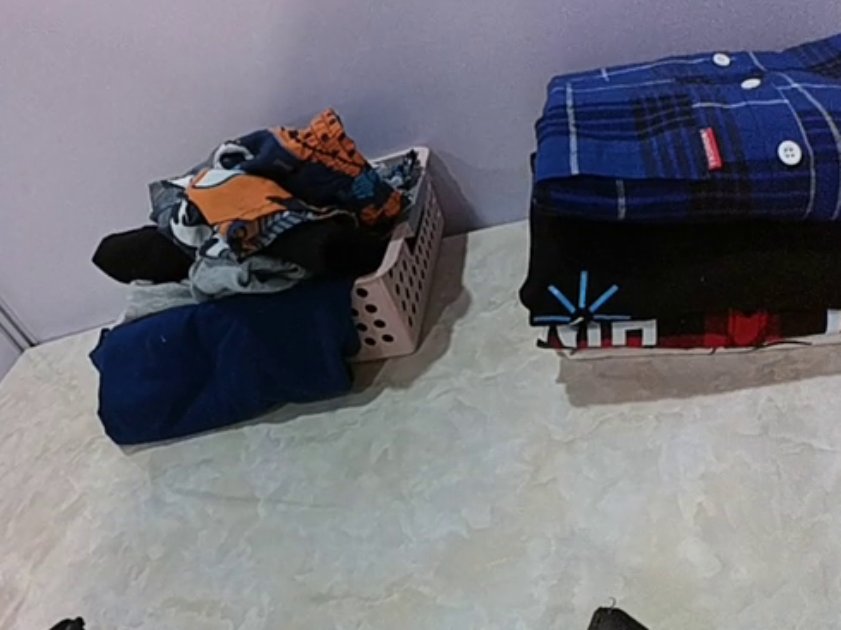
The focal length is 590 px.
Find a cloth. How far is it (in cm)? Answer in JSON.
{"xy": [730, 328], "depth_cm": 27.8}
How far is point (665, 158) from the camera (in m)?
0.249
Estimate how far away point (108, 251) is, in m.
0.491
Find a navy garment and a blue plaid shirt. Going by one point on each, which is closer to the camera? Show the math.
Navy garment: at (206, 366), depth ≈ 45.7 cm
Blue plaid shirt: at (726, 136), depth ≈ 23.5 cm
Compare the depths: 23.5 < 45.7
Closer to the camera: blue plaid shirt
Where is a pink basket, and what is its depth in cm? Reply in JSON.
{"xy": [390, 297], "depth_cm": 40.4}
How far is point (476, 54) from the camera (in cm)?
43.5
